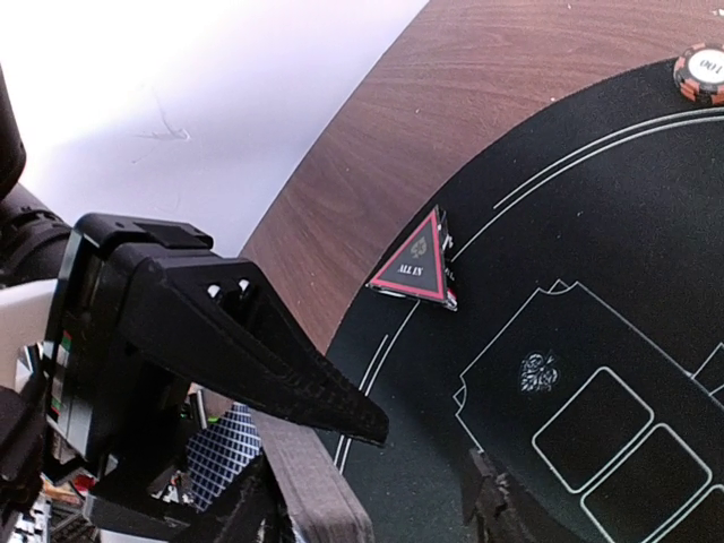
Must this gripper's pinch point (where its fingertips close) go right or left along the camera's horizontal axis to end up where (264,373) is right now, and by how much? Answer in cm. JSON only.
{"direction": "left", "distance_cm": 2.7}

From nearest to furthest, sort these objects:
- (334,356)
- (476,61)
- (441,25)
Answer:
(334,356) < (476,61) < (441,25)

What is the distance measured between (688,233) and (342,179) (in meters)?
0.288

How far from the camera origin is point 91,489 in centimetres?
8.6

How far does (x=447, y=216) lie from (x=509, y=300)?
0.076 metres

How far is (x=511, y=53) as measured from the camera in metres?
0.256

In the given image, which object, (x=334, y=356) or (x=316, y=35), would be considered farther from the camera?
(x=316, y=35)

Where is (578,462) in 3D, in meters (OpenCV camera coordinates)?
(0.085, 0.078, 0.126)

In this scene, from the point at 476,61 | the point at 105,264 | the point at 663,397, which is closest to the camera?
the point at 105,264

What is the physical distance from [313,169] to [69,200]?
0.337 metres

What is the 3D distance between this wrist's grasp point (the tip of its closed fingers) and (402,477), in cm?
10.5

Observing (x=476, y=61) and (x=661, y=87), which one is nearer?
(x=661, y=87)

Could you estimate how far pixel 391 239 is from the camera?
10.58 inches

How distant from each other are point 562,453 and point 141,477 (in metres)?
0.161

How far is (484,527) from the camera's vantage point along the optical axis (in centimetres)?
7.7

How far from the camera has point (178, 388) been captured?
135 millimetres

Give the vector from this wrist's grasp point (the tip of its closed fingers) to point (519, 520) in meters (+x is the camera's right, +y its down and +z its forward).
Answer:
(0.027, -0.007, -0.034)

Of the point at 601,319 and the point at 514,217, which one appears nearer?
the point at 601,319

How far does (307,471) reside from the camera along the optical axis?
0.249 feet

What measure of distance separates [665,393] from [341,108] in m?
0.426

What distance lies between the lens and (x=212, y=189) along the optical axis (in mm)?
465

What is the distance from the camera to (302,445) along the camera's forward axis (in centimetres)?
8.5

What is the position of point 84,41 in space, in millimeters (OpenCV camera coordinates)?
(-330, -265, 307)

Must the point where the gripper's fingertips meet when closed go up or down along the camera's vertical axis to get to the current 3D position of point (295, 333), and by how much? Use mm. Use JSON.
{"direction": "up", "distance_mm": 33}

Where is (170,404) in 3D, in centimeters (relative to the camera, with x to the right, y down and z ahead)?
(-7.9, 5.4, 13.4)

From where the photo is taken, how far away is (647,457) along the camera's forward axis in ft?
0.350

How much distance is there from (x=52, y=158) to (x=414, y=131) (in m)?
0.445
